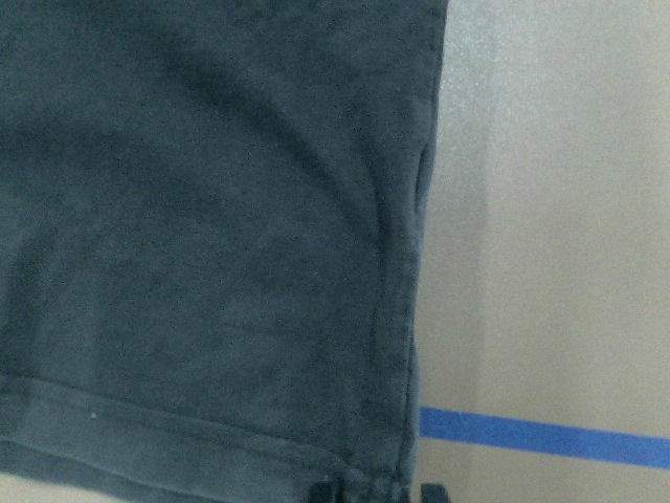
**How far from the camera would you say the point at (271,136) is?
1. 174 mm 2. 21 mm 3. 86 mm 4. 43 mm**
1.

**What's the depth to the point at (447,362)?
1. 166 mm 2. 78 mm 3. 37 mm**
1.

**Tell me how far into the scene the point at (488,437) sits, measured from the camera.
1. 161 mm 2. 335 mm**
1.

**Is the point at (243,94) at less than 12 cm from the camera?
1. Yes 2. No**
2.

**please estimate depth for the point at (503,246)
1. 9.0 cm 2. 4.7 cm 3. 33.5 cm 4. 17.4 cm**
4.

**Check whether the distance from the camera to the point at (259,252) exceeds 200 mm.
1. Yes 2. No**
2.

